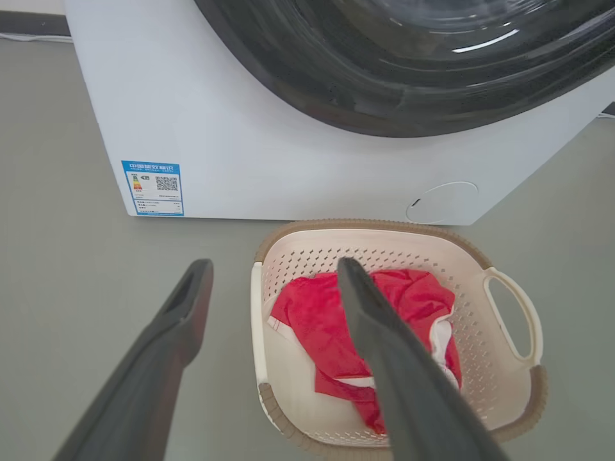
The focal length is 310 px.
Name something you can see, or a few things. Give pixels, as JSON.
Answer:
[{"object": "basket", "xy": [282, 410]}]

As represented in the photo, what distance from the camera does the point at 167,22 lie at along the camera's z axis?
0.277 metres

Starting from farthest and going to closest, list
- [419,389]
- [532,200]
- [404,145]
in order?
[532,200], [404,145], [419,389]

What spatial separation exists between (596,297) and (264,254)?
2.298ft

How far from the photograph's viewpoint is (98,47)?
0.932 feet

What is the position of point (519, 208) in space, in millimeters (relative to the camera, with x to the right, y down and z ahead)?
(487, -50, 770)

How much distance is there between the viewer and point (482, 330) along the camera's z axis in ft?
1.347

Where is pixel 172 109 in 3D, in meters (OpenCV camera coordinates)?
(-0.151, -0.136, 0.349)

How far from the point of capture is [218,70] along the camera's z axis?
0.320 metres

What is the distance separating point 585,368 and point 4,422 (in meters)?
0.869

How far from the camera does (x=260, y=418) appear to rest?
397mm

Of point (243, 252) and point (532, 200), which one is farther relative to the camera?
point (532, 200)

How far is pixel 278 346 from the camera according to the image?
452 millimetres

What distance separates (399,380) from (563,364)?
65.7 cm

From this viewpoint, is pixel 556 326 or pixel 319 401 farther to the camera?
pixel 556 326

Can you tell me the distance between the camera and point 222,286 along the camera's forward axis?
48.4 cm

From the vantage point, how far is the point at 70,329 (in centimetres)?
40.3

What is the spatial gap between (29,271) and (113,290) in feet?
0.430
